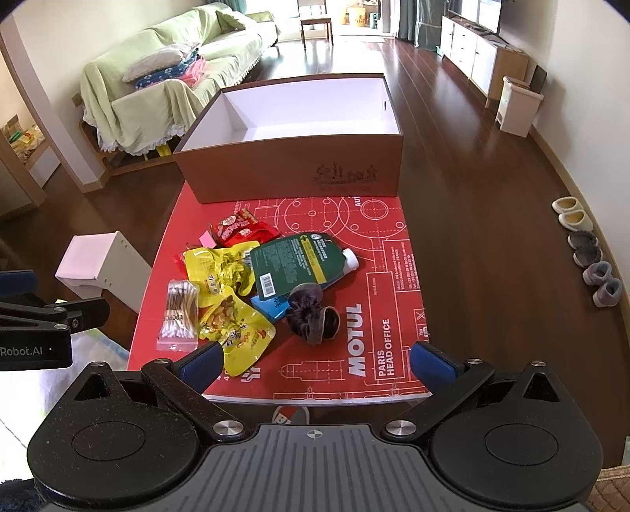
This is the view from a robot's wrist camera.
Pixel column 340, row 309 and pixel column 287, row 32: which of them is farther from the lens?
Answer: Pixel column 287, row 32.
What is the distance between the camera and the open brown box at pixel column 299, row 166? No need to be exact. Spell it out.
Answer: Forty-one centimetres.
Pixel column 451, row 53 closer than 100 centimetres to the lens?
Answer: No.
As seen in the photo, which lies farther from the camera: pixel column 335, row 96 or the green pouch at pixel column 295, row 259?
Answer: Pixel column 335, row 96.
